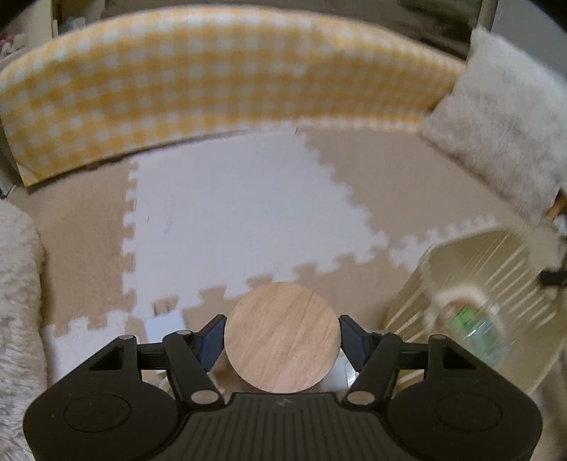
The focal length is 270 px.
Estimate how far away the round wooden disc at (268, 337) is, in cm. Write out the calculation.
Actual size ≈ 6.0 cm
Edges: (224, 337), (340, 337)
Size in the image = 340 - 224 = 116 px
Depth = focal length * actual size / size in the image = 270 * 6.0 / 116 = 14.0 cm
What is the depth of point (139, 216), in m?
0.29
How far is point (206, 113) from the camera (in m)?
0.36
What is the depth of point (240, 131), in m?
0.41
